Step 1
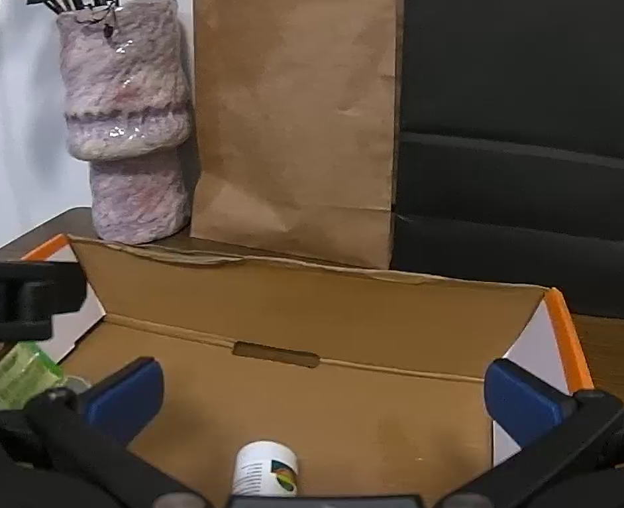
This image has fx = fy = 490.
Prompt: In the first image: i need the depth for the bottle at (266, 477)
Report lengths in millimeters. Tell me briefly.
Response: Looks like 195 mm.

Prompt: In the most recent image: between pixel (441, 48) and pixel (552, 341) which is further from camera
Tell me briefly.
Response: Pixel (441, 48) is more distant.

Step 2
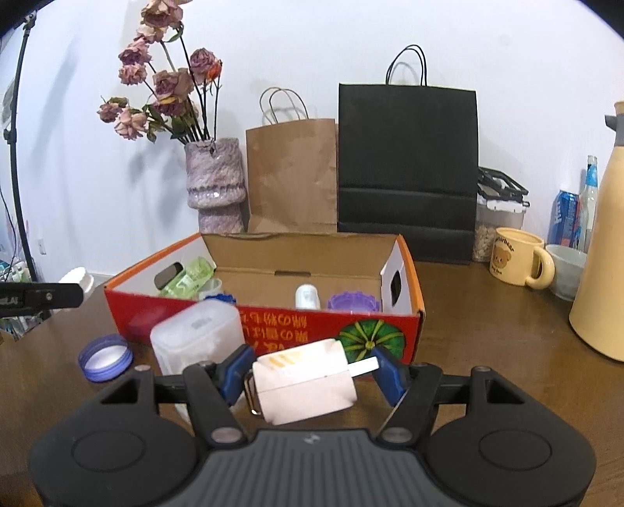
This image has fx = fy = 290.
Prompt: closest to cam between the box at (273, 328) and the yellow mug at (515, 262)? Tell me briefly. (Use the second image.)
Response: The box is closer.

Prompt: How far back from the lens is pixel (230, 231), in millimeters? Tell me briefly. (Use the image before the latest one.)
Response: Around 470 mm.

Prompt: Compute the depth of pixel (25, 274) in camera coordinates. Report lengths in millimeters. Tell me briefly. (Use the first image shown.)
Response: About 121 mm from the camera.

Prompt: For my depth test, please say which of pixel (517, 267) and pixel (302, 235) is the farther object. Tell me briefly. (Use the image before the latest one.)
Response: That's pixel (302, 235).

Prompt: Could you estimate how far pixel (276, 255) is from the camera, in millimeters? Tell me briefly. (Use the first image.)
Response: That's 449 mm.

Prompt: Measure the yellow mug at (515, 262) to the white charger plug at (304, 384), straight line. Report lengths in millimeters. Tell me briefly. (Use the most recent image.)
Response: Somewhere around 437 mm.

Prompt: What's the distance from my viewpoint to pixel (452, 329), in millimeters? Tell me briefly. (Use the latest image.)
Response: About 302 mm.

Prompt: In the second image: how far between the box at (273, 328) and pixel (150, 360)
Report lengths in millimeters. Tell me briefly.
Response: Around 151 mm, point to point.

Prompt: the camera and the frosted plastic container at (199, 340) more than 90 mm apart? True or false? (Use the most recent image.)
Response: true

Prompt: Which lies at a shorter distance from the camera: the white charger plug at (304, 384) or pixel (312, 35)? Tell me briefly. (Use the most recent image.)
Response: The white charger plug at (304, 384) is closest.

